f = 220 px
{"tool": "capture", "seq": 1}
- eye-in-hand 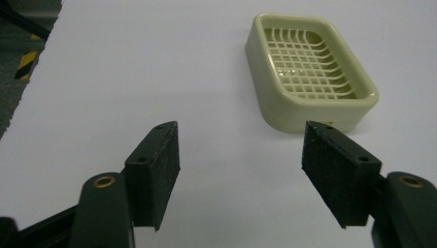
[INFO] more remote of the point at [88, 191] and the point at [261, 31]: The point at [261, 31]
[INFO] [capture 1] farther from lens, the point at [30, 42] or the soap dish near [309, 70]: The point at [30, 42]
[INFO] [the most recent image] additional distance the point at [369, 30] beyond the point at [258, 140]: 12 centimetres
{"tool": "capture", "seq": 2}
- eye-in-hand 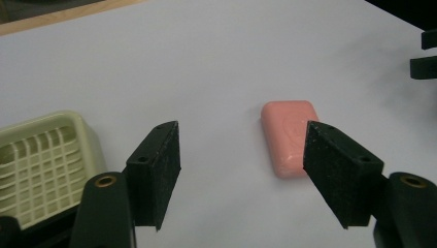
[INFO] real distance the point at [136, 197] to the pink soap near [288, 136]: 16 centimetres
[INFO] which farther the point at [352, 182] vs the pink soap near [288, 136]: The pink soap near [288, 136]
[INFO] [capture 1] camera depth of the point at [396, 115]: 21 centimetres
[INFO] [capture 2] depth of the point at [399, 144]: 24 centimetres
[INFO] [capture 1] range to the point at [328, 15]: 30 centimetres
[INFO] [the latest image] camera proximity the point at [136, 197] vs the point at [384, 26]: The point at [136, 197]
